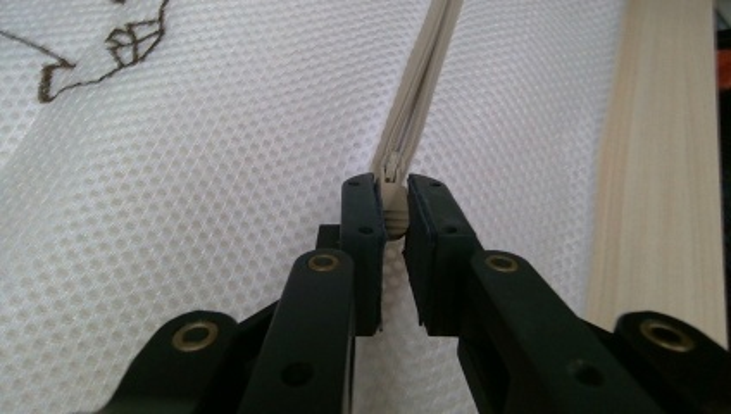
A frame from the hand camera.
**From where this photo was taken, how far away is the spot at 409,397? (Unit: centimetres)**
11.8cm.

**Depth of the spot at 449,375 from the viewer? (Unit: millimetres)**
119mm.

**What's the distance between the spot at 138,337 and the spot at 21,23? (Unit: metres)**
0.129m.

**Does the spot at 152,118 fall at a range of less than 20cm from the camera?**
Yes.

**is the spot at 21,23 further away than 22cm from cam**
No.

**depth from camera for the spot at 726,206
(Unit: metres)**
0.164m.

